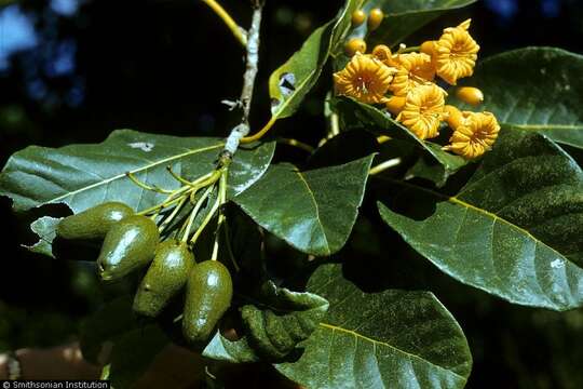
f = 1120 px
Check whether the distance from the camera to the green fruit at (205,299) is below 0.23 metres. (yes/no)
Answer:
no
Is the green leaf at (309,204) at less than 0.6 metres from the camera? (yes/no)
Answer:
yes
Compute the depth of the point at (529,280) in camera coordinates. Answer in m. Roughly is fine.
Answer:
0.42
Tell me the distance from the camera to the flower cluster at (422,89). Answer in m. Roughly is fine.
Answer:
0.44
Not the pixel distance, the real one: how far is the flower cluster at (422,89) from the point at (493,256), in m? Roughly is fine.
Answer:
0.07
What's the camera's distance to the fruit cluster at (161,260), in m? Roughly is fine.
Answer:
0.40
